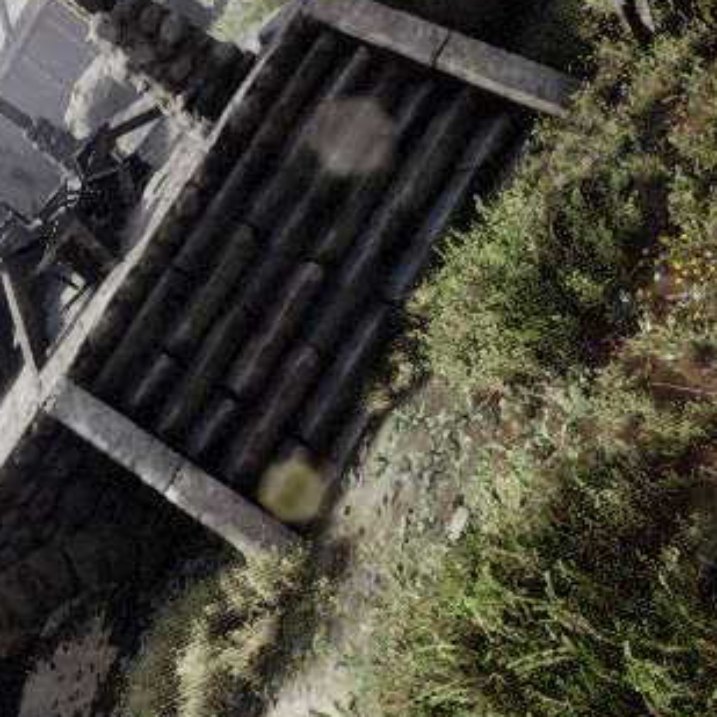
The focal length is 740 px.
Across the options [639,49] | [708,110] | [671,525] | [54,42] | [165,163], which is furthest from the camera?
[54,42]

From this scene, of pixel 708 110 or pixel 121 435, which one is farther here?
pixel 121 435

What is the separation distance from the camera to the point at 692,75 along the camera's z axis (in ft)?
13.7

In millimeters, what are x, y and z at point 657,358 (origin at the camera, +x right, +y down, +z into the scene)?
(1320, -6, 3392)

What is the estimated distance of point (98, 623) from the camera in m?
6.68

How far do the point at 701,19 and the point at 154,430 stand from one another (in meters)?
4.54

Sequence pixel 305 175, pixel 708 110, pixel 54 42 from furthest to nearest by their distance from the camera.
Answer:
pixel 54 42, pixel 305 175, pixel 708 110

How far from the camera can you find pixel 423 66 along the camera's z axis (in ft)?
18.2

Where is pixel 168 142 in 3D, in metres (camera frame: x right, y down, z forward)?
(-2.13, -2.40, 8.05)

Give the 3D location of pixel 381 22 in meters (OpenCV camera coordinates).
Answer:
(0.16, -2.57, 5.60)

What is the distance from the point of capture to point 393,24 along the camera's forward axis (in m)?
5.58

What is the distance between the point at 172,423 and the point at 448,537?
90.7 inches

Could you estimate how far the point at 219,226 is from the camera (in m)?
5.65

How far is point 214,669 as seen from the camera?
4502 mm

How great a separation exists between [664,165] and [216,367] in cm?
319

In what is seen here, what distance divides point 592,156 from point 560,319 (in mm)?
1288

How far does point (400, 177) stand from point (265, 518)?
2657 millimetres

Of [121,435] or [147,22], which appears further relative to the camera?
[147,22]

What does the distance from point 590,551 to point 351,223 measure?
3150mm

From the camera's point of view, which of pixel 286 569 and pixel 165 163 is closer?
pixel 286 569

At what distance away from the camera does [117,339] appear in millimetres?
5614

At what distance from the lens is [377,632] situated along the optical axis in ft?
13.2

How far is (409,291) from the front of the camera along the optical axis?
206 inches
